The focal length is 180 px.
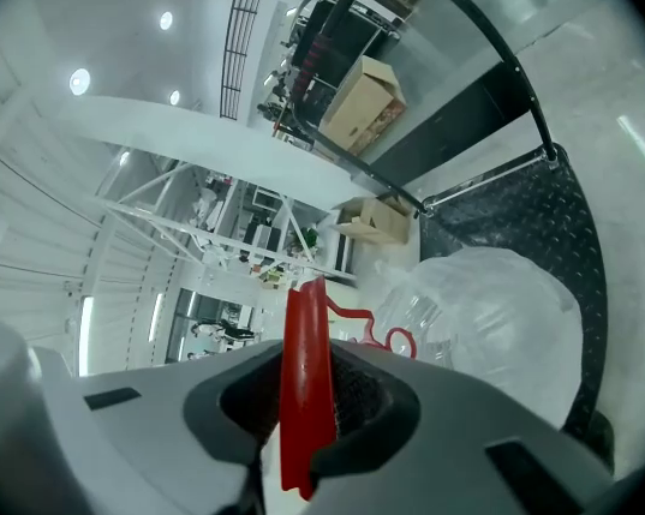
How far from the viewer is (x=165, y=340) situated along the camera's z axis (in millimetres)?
4073

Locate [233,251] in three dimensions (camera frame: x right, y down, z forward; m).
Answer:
(-0.650, -0.042, 1.237)

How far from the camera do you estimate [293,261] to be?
1.163m

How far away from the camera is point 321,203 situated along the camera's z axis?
121.2cm

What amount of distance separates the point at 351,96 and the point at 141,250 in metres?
4.263

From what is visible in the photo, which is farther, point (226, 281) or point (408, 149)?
point (226, 281)

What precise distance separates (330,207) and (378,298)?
27.02 inches

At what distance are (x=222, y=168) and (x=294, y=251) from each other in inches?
33.33

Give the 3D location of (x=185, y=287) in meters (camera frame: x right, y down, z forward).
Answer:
(-4.298, 0.986, 4.812)

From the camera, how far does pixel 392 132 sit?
0.887m

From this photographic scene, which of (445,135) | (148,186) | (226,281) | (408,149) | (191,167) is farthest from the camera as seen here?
(226,281)

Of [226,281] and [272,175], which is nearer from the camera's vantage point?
[272,175]

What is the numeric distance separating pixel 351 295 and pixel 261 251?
2.213 ft

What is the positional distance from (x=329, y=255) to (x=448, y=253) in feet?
2.972

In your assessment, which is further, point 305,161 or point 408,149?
point 305,161

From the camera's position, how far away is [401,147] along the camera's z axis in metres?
0.444

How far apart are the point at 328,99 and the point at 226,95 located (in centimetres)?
598.4

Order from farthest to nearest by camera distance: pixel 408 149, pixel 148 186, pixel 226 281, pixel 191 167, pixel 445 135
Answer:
pixel 226 281
pixel 191 167
pixel 148 186
pixel 408 149
pixel 445 135

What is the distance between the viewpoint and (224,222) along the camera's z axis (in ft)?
3.534

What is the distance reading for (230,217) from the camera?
47.91 inches

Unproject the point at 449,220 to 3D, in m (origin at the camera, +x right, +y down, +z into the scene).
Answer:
(0.487, -0.138, 0.614)

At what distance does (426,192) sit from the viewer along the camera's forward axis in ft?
2.776

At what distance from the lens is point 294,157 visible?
1.040 metres
